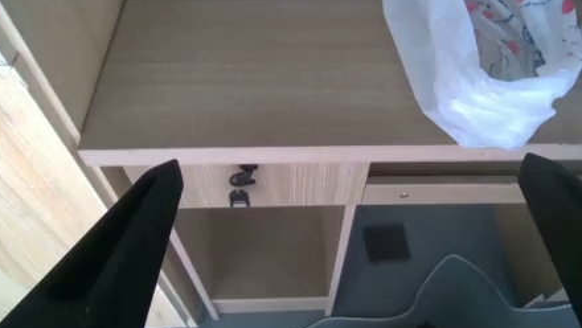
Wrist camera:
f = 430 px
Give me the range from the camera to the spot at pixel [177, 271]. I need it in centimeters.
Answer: About 85.8 cm.
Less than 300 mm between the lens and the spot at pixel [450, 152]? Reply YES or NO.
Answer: NO.
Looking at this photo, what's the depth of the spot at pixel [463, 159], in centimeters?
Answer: About 49.8 cm.
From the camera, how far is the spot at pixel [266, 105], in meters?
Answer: About 0.520 m.
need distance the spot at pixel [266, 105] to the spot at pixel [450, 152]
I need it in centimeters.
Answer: About 21.7 cm.
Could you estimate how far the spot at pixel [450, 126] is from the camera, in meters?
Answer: About 0.474 m.
